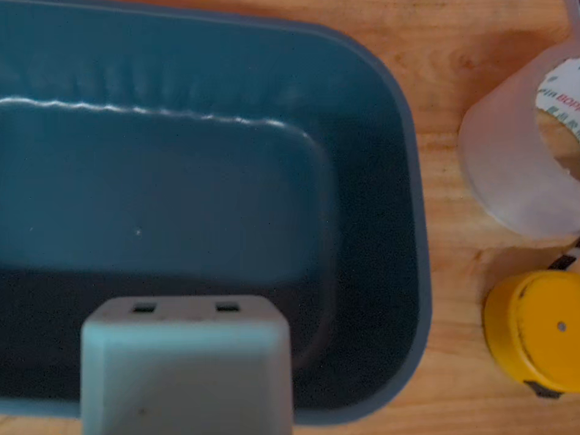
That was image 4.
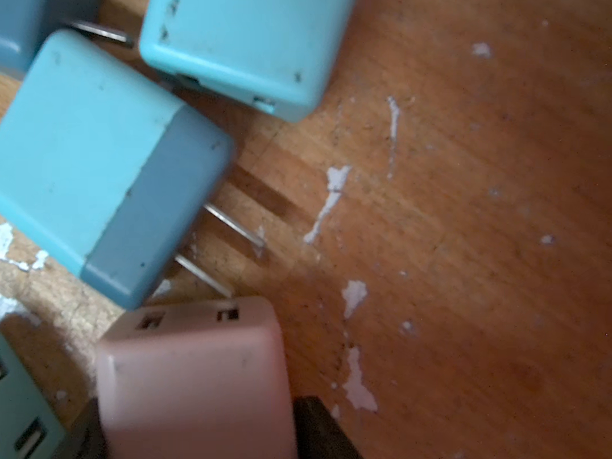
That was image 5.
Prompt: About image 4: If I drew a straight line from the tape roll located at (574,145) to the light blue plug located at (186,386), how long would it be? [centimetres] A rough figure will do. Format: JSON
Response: {"estimate_cm": 32}

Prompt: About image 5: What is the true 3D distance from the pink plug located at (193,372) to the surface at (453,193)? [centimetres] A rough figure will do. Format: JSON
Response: {"estimate_cm": 8}

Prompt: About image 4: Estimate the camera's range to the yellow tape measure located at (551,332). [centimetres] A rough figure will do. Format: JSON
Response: {"estimate_cm": 25}

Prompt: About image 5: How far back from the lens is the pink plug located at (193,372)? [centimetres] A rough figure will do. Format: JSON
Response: {"estimate_cm": 8}

